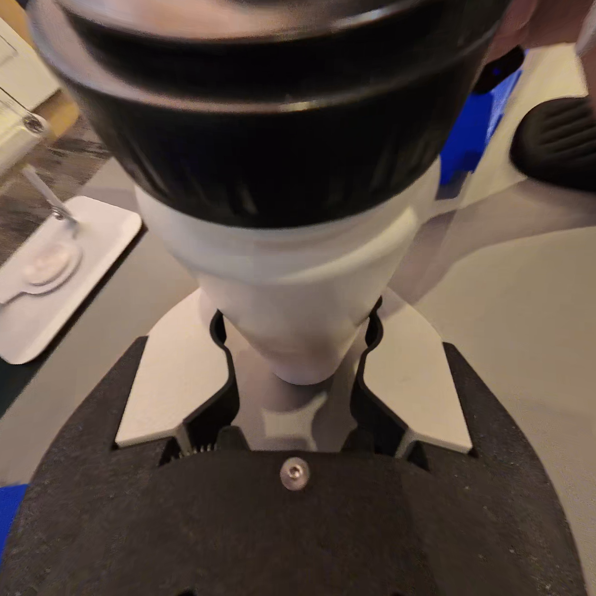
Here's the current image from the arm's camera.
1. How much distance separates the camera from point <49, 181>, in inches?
69.3
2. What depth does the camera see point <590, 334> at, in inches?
7.9
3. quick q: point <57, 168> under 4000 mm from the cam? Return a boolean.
true
